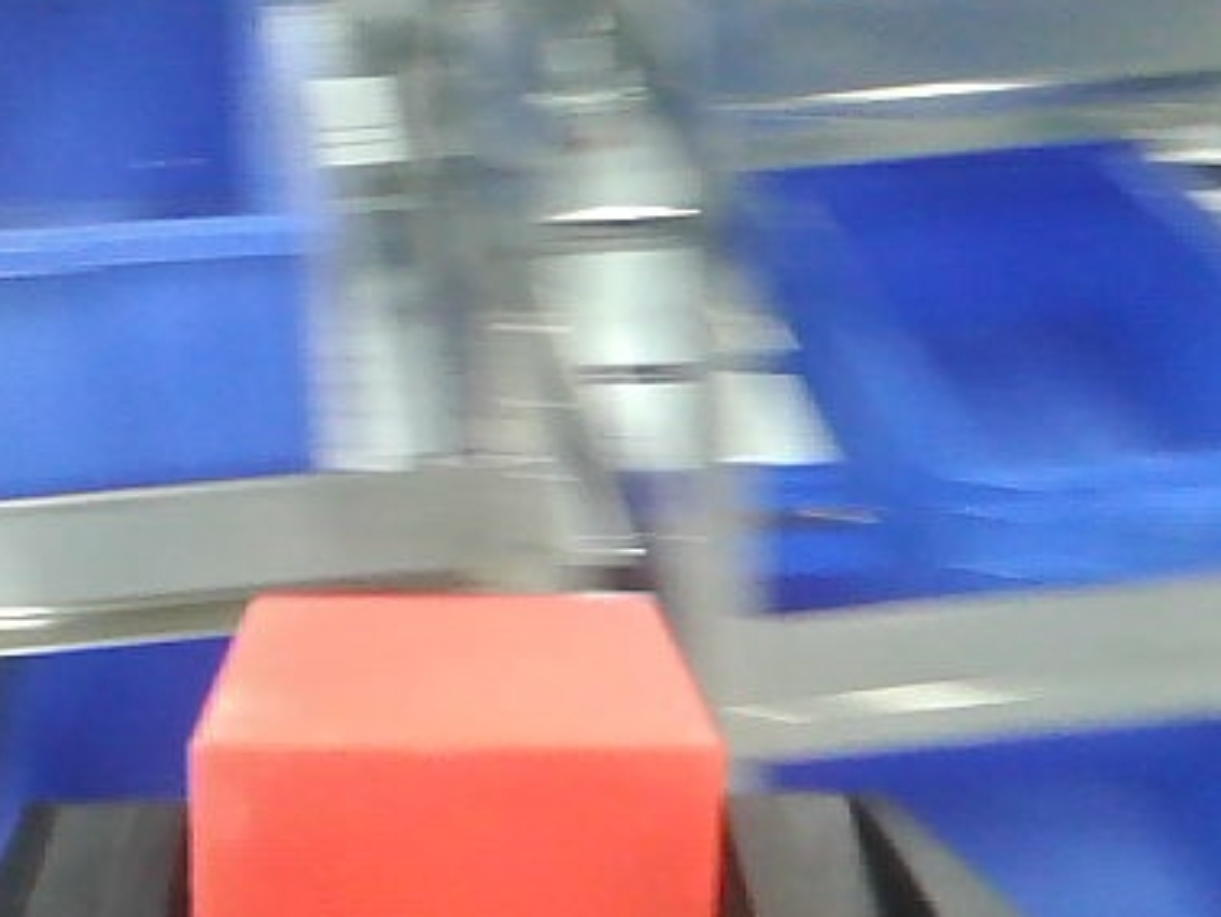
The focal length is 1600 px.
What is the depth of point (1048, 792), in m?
1.469
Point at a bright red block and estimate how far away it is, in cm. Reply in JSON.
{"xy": [457, 902], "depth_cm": 10.2}
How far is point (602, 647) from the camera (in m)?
0.118
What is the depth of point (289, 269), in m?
0.790
